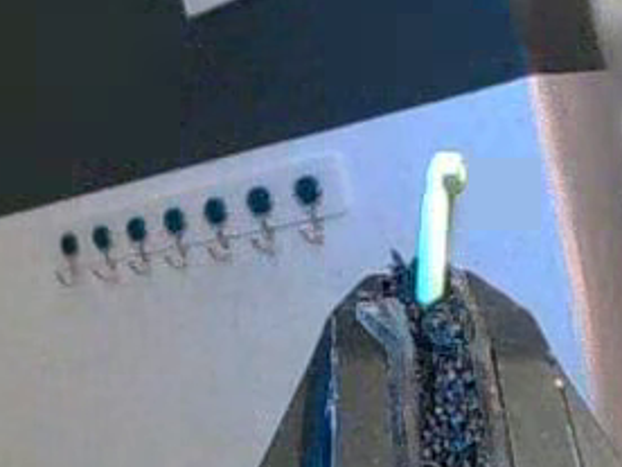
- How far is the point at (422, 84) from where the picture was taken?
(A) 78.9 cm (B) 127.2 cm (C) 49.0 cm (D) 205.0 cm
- C
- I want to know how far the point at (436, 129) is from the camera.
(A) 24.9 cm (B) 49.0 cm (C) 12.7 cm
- B
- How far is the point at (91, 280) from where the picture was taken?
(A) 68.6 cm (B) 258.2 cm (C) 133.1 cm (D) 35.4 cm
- A
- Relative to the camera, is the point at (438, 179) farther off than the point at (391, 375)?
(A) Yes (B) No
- A
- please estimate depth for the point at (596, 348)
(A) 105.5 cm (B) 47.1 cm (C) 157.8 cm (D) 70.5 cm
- B
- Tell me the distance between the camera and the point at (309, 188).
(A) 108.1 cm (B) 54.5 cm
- B
